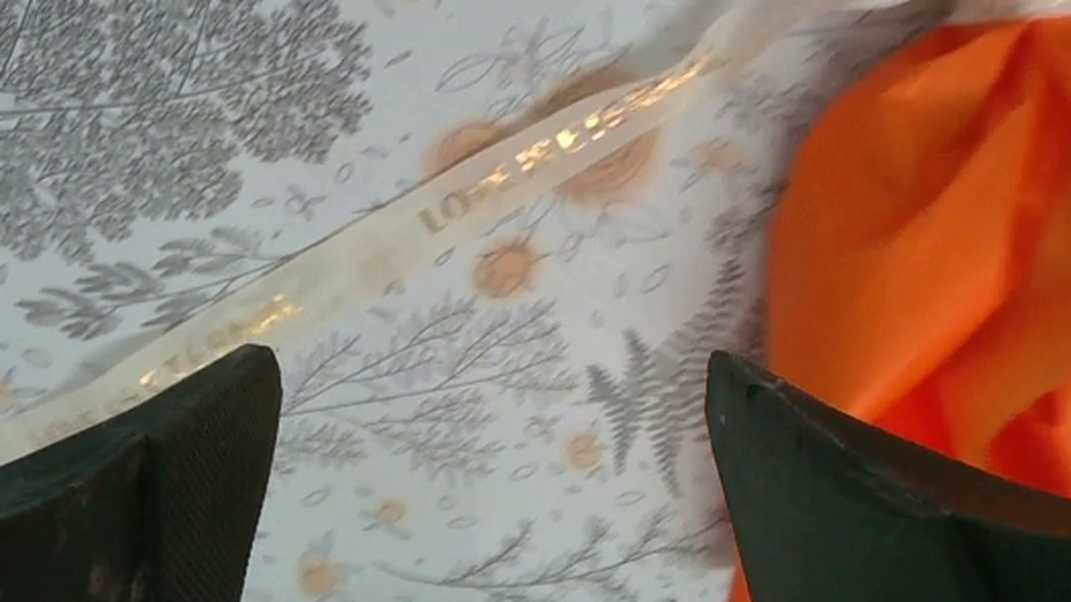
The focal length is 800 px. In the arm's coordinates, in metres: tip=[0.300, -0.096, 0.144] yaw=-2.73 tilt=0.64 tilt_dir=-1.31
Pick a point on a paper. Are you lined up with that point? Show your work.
Paper: at (939, 243)
Going straight down, the gripper lands at: (451, 227)
Error right in the picture ≈ 0.141 m
Error up in the picture ≈ 0.003 m
Picture right, in the arm's axes = (cos(yaw), sin(yaw)) = (cos(-2.73), sin(-2.73)) = (-0.916, -0.400)
Picture up, in the arm's axes = (-sin(yaw), cos(yaw)) = (0.400, -0.916)
Move = error right × picture right + error up × picture up = 0.141 × (-0.916, -0.400) + 0.003 × (0.400, -0.916) = (-0.128, -0.059) m
Target = tip + move = (0.300, -0.096) + (-0.128, -0.059) = (0.172, -0.155) m
Distance to move = √((-0.128)² + (-0.059)²) = 0.141 m
Lined up (within 0.02 m)? 0.141 ≥ 0.02, so no
